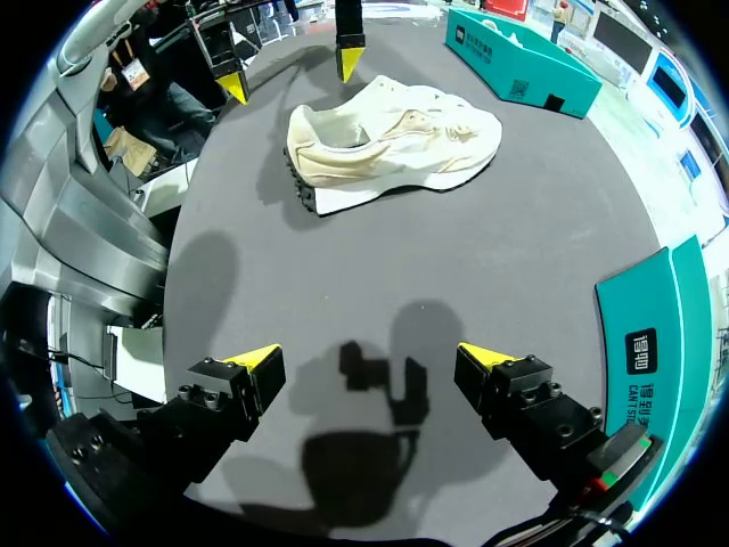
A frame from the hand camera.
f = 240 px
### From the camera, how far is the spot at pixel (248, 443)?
19.2 cm

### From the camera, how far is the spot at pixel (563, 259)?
24.5 cm

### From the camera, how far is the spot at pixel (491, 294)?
23.9 cm

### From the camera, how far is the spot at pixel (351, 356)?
22.7 cm

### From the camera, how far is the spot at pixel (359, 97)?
22.9 cm

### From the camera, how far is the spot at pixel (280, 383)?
10.4 cm

